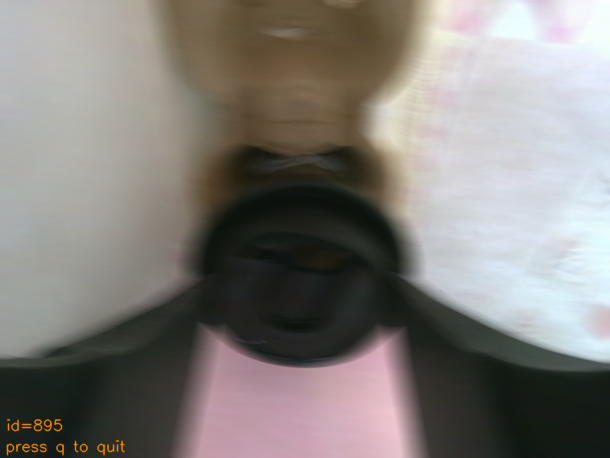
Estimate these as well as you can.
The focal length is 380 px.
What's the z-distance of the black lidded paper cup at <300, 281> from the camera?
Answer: 131 millimeters.
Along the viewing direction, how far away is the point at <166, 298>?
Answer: 108 millimeters.
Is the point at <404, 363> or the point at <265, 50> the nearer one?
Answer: The point at <404, 363>.
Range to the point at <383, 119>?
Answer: 160 millimeters.
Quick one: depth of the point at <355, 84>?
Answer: 139 millimeters.
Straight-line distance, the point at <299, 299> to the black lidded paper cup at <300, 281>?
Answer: 7 millimeters.
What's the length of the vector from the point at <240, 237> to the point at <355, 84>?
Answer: 72 millimeters.
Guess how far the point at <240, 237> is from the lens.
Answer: 119 millimeters.
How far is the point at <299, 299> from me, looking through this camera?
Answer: 135 millimeters.
